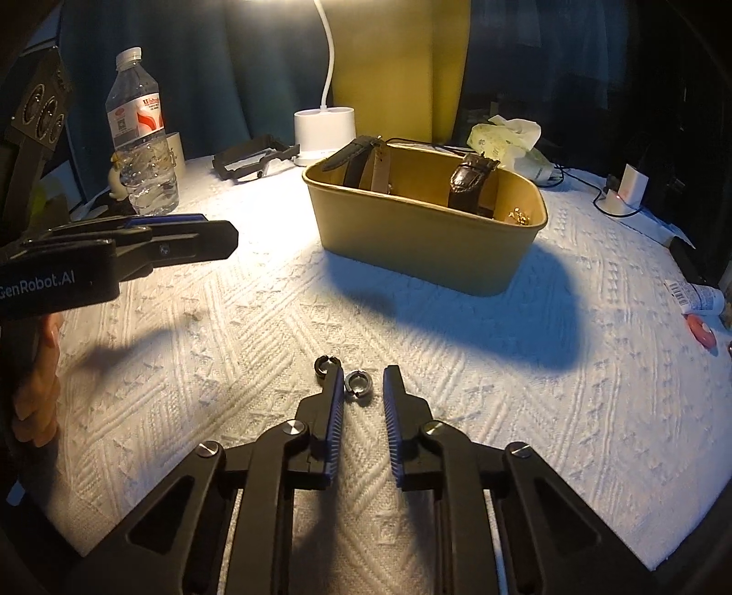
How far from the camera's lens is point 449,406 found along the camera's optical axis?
119mm

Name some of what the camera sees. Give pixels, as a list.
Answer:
- small silver ring [357, 382]
- dark ring [323, 361]
- water bottle [139, 137]

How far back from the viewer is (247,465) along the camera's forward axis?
6.3 cm

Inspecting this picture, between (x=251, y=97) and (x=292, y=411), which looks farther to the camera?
(x=251, y=97)

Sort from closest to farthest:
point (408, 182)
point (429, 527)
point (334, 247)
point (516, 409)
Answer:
point (429, 527)
point (516, 409)
point (334, 247)
point (408, 182)

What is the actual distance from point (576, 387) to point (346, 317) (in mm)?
139

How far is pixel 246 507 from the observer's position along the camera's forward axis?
45mm

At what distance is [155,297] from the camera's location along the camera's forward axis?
0.169m

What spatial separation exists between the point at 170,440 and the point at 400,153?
10.62 inches

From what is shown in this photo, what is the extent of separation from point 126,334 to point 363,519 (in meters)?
0.185

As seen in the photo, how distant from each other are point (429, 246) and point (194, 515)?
0.158 metres

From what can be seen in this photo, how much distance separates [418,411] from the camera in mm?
89

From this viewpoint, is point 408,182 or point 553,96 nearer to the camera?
point 408,182

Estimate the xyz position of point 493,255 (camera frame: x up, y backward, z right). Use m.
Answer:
(0.026, -0.141, 0.072)

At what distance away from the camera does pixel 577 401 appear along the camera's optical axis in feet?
0.365

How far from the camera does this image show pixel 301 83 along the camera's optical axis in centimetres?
36.1

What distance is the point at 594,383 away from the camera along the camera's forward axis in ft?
0.381

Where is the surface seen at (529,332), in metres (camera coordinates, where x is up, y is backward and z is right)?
(-0.018, -0.146, 0.098)
